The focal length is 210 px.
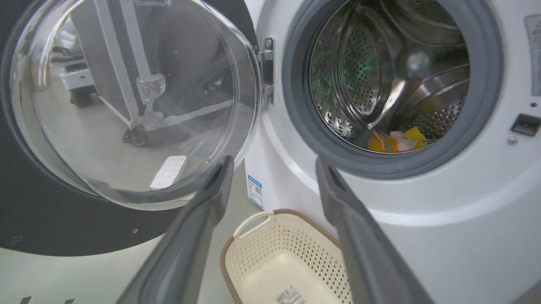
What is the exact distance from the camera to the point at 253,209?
74.3cm

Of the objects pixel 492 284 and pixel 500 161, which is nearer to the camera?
pixel 500 161

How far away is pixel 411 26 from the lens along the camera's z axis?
1.745 ft

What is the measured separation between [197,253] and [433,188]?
36.9 centimetres

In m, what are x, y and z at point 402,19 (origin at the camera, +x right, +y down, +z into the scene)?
(0.357, -0.352, 0.536)

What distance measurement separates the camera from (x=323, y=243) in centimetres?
49.5

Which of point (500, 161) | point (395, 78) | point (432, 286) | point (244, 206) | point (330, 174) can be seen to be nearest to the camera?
point (330, 174)

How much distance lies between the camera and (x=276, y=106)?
0.50m

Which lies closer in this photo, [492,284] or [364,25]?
[492,284]

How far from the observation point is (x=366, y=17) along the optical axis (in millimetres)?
614

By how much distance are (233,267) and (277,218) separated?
156 mm

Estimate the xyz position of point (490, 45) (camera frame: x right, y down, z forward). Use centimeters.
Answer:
(24.4, -11.6, 21.2)

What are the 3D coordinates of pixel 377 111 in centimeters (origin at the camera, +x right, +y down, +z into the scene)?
(37.1, -13.4, 70.2)

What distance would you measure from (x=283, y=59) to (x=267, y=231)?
1.381 ft

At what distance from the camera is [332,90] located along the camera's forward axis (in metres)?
0.74

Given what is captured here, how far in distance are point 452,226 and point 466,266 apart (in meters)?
0.07

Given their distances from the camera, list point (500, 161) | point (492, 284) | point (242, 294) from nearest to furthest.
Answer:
point (500, 161), point (492, 284), point (242, 294)

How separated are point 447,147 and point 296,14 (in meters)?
0.33

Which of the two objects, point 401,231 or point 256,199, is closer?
point 401,231

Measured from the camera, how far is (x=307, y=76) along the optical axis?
0.46 meters

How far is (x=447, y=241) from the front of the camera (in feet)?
1.00

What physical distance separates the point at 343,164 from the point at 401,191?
0.366ft

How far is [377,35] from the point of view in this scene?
0.61 m
